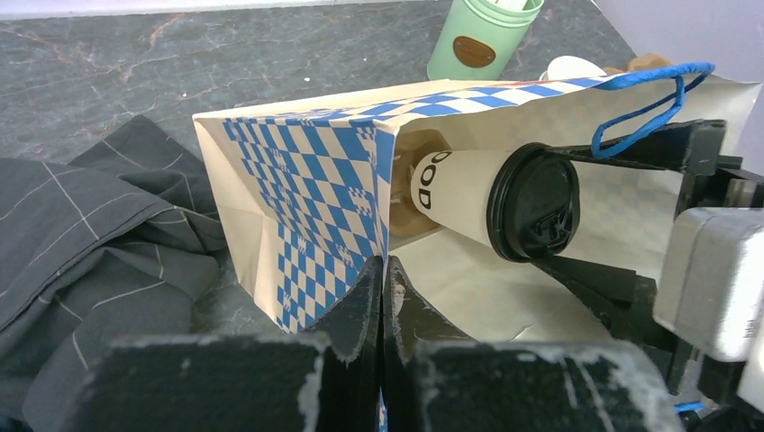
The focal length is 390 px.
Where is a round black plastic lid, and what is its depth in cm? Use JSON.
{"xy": [534, 209], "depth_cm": 27.0}
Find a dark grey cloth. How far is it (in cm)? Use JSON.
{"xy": [113, 229], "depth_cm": 28.3}
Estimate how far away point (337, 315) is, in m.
0.09
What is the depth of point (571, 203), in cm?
28.6
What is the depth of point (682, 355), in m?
0.17
